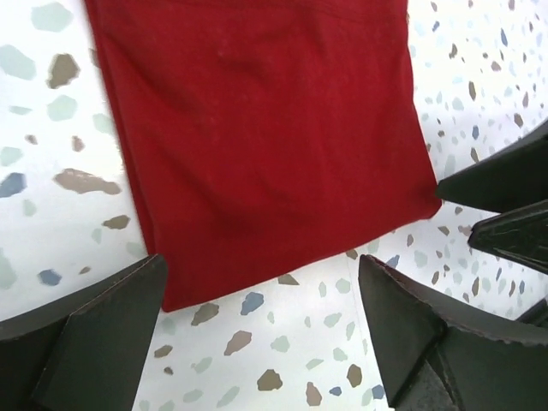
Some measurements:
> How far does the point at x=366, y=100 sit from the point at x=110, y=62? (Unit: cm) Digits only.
18.6
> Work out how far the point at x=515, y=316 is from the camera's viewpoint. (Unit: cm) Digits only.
38.7
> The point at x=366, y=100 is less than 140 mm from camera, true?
no
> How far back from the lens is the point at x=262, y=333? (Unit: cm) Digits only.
22.6
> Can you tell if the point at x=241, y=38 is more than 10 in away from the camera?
no
